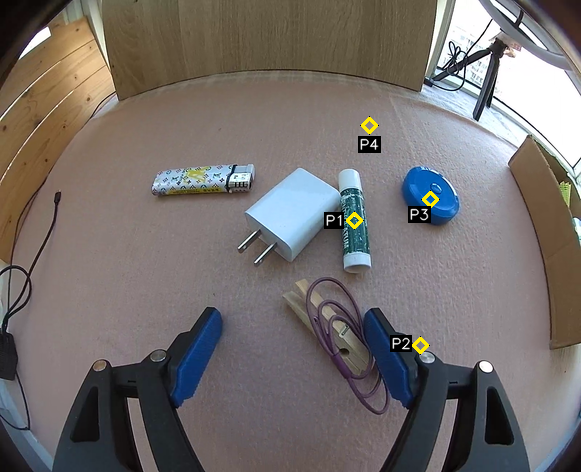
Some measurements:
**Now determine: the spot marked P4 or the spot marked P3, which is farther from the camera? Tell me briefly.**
Looks like the spot marked P4.

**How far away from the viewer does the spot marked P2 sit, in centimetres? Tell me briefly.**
It's about 10.9cm away.

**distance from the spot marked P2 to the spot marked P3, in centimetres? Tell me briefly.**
Roughly 10.1cm.

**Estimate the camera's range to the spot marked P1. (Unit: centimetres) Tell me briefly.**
12.4cm, roughly.

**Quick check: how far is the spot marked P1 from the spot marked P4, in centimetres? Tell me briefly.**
Looks like 13.4cm.

